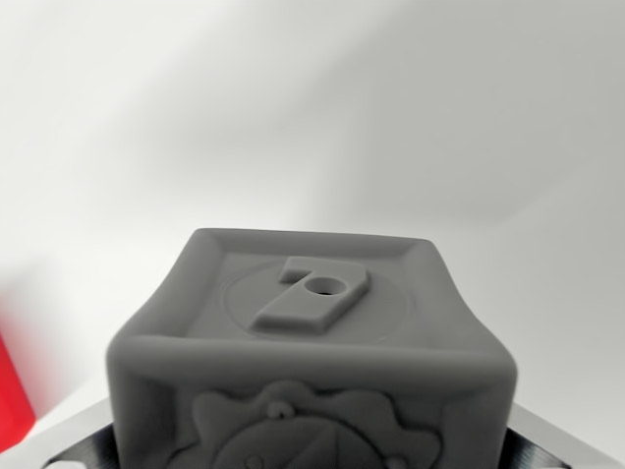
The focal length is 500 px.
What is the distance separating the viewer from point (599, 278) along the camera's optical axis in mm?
195

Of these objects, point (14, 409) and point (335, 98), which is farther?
point (14, 409)

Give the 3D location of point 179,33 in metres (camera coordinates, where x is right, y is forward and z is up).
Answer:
(-0.045, 0.172, 0.068)

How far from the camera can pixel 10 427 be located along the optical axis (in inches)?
8.00

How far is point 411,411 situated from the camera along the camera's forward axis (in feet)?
0.247

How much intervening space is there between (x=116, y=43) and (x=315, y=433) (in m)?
0.152

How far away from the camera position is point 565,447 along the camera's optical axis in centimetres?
8.4

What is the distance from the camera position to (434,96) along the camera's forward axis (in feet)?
0.577

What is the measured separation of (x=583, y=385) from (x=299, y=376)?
0.604 ft

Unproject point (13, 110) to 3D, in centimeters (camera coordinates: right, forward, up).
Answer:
(-10.6, 18.0, 4.4)

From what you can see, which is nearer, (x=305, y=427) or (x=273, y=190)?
(x=305, y=427)

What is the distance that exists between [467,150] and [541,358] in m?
0.094

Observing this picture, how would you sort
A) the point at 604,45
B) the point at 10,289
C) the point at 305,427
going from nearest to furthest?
1. the point at 305,427
2. the point at 604,45
3. the point at 10,289

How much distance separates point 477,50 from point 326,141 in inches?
2.35

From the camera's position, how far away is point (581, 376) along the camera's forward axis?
20.8 centimetres

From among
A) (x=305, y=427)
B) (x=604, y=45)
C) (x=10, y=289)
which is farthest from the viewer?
(x=10, y=289)

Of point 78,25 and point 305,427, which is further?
point 78,25

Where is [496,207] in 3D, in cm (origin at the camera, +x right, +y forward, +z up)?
(6.9, 18.7, 1.0)

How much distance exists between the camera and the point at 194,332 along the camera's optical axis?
0.260 feet

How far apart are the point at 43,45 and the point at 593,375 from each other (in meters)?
0.246

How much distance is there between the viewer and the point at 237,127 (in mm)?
180

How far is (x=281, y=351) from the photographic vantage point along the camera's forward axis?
7.3 centimetres
